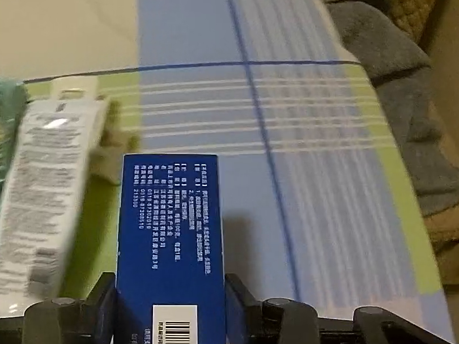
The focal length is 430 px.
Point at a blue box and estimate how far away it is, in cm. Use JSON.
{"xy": [169, 338], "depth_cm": 12.1}
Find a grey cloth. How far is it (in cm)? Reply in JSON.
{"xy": [398, 67], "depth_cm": 57.4}
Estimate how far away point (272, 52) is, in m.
0.301
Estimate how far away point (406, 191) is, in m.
0.240
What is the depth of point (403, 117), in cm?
59.2
